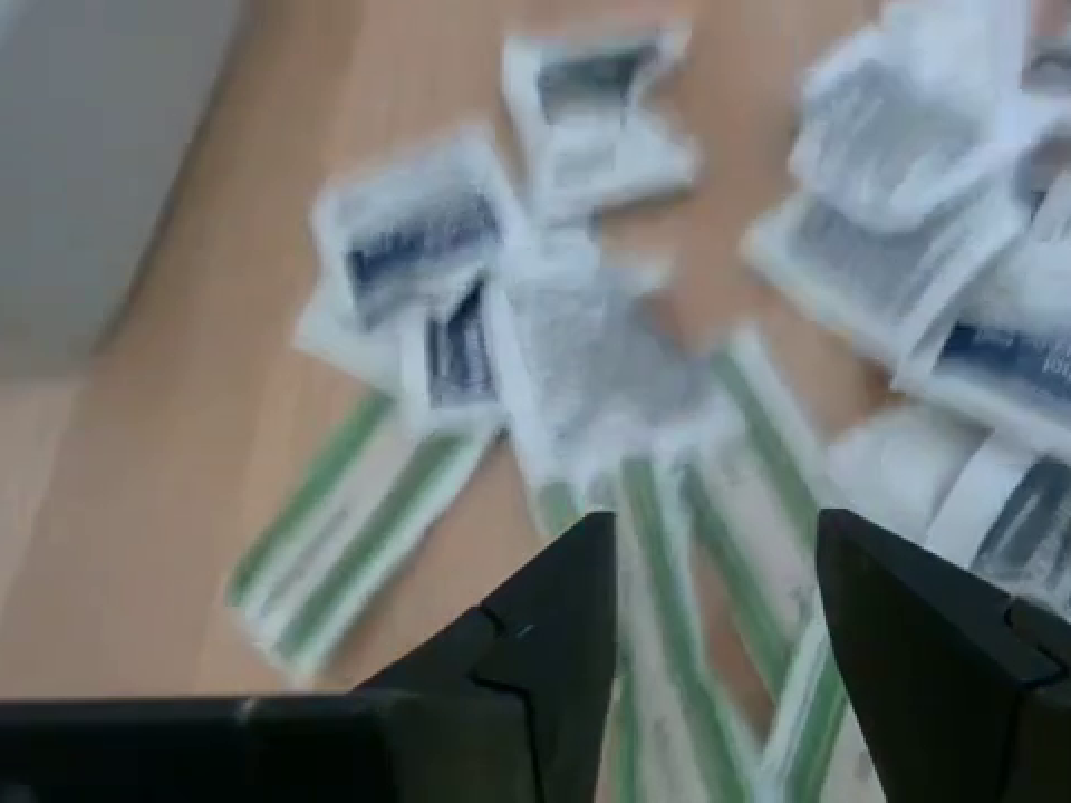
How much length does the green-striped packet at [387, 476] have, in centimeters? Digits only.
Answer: 5.4
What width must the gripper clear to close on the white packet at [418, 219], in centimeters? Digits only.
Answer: 4.9
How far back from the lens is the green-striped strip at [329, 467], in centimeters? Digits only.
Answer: 16.0
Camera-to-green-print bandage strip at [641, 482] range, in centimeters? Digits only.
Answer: 15.2
